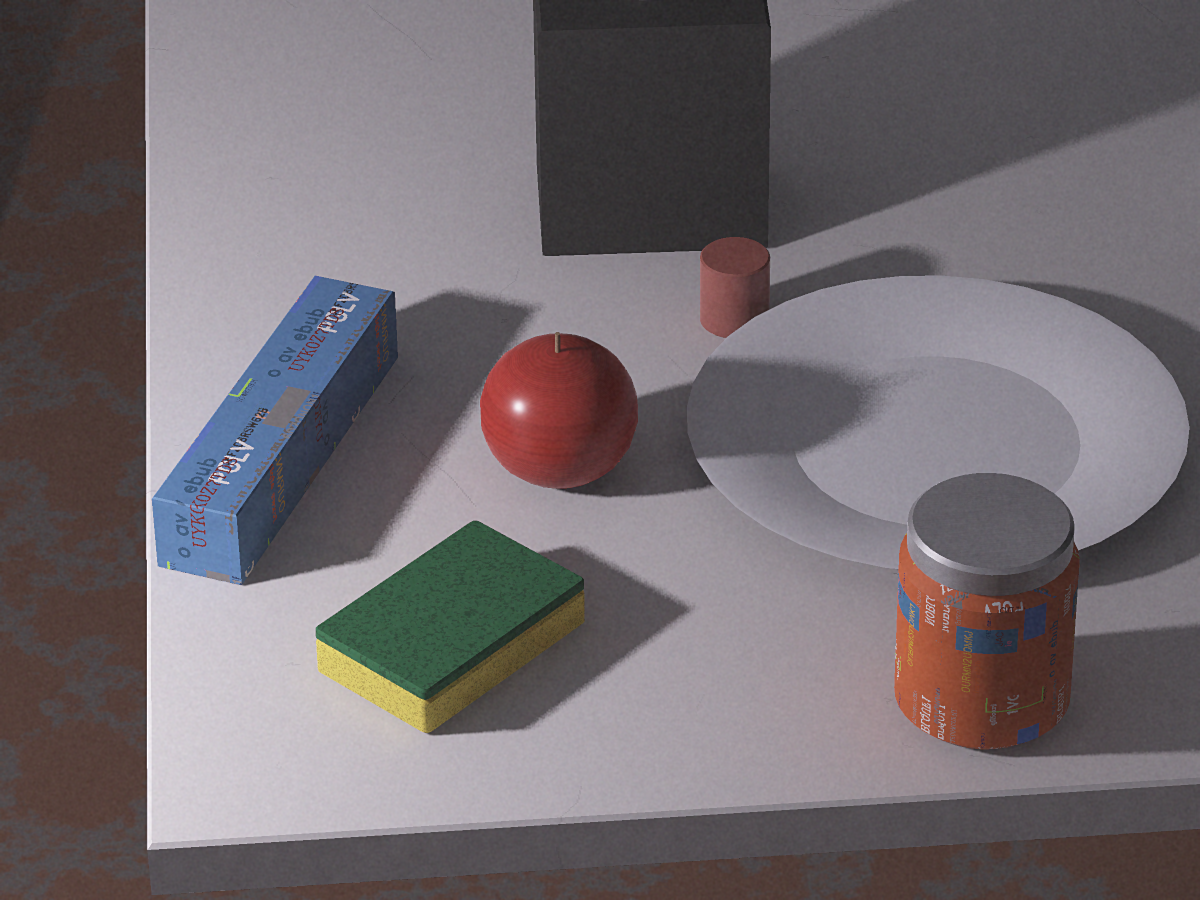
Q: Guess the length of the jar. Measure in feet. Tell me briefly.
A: I'd say 0.4 feet.
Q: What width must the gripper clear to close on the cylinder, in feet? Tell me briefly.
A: 0.1 feet or so.
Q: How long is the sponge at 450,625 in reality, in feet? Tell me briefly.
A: It measures roughly 0.4 feet.
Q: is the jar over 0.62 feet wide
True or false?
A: false
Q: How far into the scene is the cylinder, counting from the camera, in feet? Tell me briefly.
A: Close to 7.2 feet.
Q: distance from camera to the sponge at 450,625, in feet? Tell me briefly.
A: 6.6 feet from the camera.
